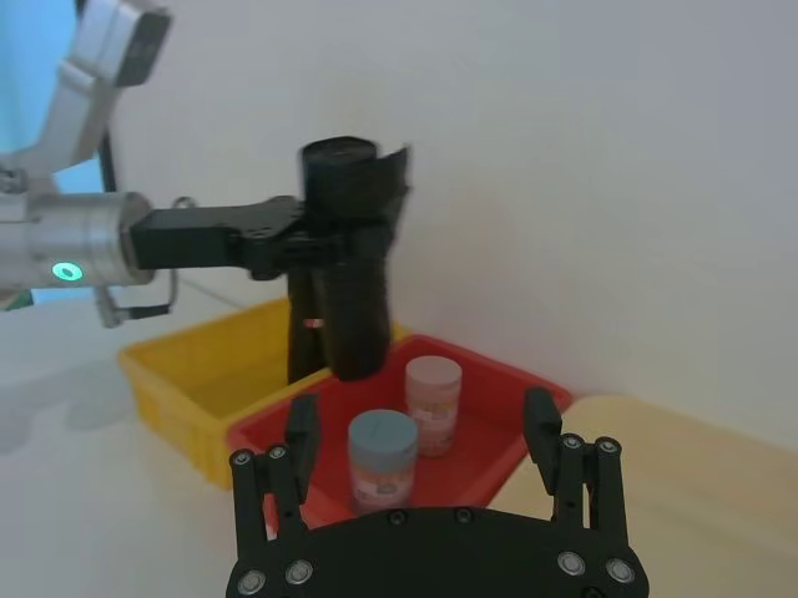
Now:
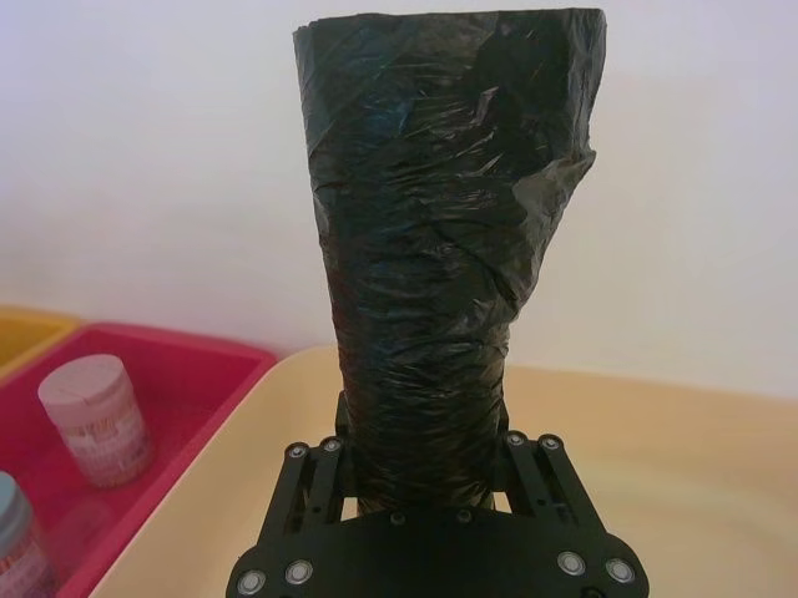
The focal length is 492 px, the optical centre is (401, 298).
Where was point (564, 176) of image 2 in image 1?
on the gripper
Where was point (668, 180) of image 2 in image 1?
out of view
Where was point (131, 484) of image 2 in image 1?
[438, 459]
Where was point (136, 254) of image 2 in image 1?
[472, 291]
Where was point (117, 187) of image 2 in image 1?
[480, 241]
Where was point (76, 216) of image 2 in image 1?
[437, 254]
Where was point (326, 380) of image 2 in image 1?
[608, 426]
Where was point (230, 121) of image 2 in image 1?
[595, 211]
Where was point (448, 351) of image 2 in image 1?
moved
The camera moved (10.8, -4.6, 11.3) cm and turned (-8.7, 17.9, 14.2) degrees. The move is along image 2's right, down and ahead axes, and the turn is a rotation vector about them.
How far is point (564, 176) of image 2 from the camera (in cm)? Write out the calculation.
In image 1: it moves with the camera, so can't triangulate
Depth: about 9.6 cm
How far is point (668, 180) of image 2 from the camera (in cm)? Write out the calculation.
In image 1: out of view, so can't triangulate
Depth: about 24.6 cm
